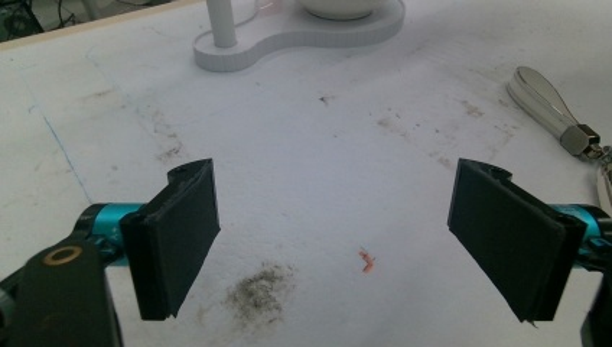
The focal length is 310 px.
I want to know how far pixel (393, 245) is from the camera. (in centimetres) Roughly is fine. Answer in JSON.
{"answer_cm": 17}

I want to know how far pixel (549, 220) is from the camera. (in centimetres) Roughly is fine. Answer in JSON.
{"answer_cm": 7}

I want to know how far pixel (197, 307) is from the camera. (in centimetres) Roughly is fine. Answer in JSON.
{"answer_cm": 14}

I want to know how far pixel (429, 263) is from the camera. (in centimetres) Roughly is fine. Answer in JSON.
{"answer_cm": 16}

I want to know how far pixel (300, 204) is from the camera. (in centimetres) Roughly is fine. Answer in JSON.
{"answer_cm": 18}

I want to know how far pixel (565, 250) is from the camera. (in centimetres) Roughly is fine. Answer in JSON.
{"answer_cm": 7}

